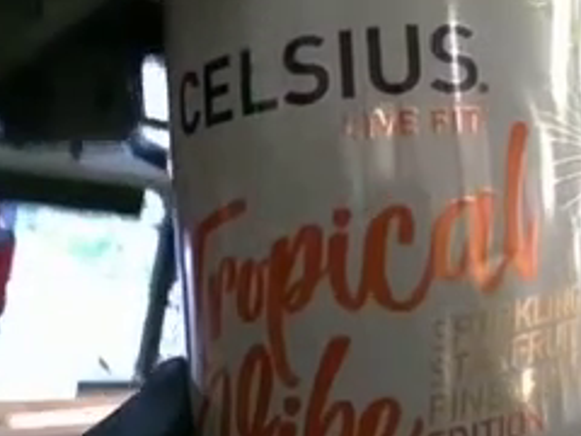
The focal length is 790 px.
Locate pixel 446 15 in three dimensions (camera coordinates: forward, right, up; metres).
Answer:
(0.078, 0.015, 0.020)

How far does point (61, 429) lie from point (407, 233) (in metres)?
0.639

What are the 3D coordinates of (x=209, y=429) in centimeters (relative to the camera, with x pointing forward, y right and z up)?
(8.4, -0.9, -2.3)

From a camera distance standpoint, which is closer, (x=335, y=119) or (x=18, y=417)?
(x=335, y=119)

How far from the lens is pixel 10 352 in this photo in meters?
2.987

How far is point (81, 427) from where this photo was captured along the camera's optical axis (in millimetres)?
668

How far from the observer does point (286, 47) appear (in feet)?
0.263

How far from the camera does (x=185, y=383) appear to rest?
96mm

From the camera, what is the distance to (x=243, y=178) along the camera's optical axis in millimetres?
82

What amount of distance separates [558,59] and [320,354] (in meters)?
0.039

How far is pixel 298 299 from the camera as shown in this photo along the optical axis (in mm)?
78

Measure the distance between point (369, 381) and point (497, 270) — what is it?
17 millimetres

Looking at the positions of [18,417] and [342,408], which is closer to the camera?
[342,408]

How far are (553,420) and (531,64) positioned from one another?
0.036 metres

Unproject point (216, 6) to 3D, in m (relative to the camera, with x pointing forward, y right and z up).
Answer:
(0.085, -0.008, 0.022)

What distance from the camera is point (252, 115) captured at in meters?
0.081

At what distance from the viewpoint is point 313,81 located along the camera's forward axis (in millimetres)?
79

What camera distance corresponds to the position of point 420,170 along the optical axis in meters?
0.077
